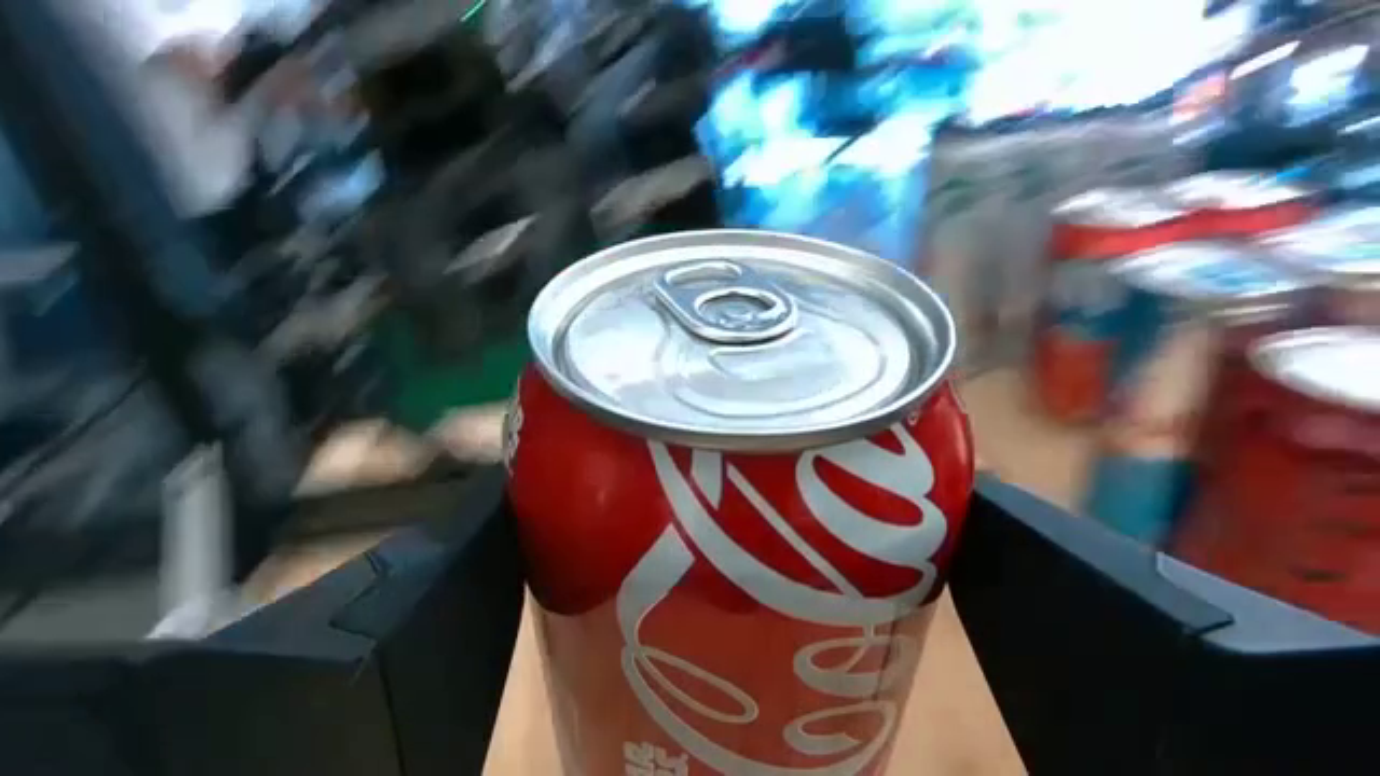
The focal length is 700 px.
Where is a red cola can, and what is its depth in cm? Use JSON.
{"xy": [740, 440], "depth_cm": 7.6}
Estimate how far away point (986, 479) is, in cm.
9.8
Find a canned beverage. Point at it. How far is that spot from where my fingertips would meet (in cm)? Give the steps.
Where the fingertips would meet: at (754, 498), depth ≈ 10.9 cm
Canned beverage: at (1113, 223), depth ≈ 34.8 cm
Forward = object depth - fingertip depth = 34.8 - 10.9 = 23.9 cm
Right of the fingertips ≈ 20.4 cm
Down from the fingertips ≈ -9.7 cm
Distance = √(forward² + right² + down²) = √(23.9² + 20.4² + (-9.7)²) = 32.9 cm
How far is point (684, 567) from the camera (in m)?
0.080
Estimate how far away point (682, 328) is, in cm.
9.4
